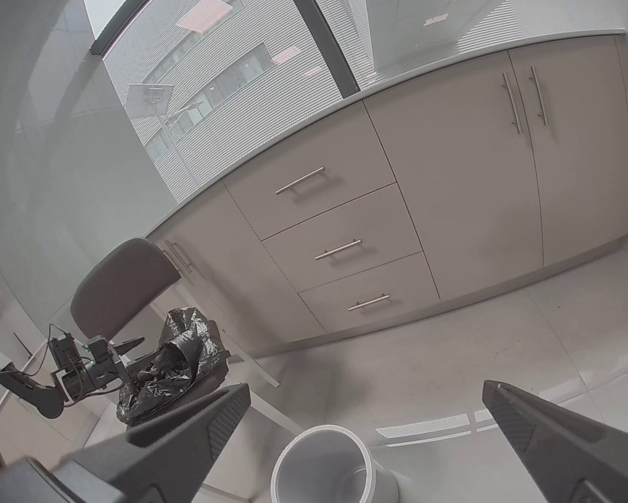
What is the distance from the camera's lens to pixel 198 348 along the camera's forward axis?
1.729 ft

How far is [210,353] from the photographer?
1.672ft

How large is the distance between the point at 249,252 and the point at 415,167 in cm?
57.4

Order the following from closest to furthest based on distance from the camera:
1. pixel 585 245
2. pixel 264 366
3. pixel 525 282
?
pixel 585 245, pixel 525 282, pixel 264 366

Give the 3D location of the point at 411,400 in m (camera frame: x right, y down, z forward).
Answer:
(0.282, 0.455, 0.637)

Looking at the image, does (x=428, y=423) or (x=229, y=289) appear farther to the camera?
(x=229, y=289)

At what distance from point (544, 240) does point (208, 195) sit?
3.450ft

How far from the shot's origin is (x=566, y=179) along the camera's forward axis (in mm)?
450

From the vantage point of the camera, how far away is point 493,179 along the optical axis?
0.52m

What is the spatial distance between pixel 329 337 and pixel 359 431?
44.6 centimetres

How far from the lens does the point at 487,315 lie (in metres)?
0.72

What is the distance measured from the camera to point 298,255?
0.79 m

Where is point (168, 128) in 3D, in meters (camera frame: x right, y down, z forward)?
(-0.824, -0.671, 1.222)

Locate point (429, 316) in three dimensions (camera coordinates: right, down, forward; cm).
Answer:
(44.5, 25.4, 87.4)

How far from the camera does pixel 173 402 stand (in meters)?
0.47

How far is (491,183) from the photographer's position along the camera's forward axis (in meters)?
0.53

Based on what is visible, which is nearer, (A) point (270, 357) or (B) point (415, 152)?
(B) point (415, 152)

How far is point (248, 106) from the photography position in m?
1.07

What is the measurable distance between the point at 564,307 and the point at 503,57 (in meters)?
0.77

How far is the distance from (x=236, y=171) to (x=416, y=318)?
81.6cm

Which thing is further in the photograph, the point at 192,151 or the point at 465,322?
the point at 192,151

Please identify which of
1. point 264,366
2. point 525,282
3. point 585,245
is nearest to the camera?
point 585,245

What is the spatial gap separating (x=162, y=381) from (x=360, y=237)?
628 millimetres
